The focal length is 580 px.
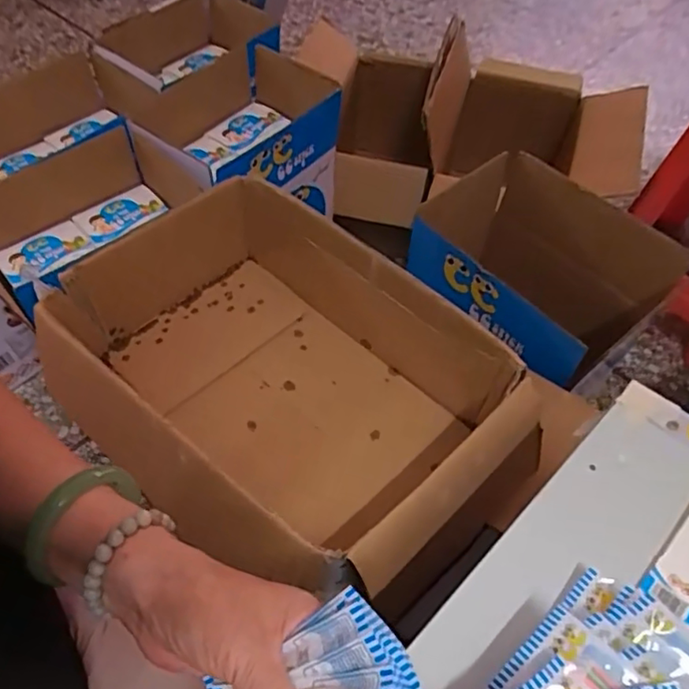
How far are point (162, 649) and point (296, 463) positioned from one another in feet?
1.334

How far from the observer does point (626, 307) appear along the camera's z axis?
94.4cm

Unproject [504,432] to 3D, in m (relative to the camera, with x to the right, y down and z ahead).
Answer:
(0.153, 0.087, 0.570)

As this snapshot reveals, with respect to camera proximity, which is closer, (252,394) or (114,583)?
(114,583)

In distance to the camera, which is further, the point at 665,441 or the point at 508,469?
the point at 508,469

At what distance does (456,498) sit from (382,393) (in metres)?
0.208

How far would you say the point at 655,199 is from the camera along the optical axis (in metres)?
1.208

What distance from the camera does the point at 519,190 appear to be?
1.022 meters

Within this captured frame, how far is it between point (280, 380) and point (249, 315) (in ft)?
0.364

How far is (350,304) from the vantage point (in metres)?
0.763

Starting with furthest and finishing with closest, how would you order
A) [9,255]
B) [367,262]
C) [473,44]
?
1. [473,44]
2. [9,255]
3. [367,262]

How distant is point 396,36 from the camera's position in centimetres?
219.4

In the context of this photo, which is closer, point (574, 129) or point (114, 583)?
point (114, 583)

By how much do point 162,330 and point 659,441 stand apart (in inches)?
22.86

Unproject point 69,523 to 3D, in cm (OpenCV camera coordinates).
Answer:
(-15.6, 10.2, 30.8)

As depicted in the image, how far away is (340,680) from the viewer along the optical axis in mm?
252

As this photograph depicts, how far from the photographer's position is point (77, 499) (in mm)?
312

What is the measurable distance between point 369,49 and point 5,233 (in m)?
1.635

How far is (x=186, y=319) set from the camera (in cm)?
77.8

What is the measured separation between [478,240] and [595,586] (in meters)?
0.899

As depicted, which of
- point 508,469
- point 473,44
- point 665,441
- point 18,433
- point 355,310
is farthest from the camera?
point 473,44

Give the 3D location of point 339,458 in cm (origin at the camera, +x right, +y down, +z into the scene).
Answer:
(-0.7, 13.7, 68.2)

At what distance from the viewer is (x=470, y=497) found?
0.558 meters
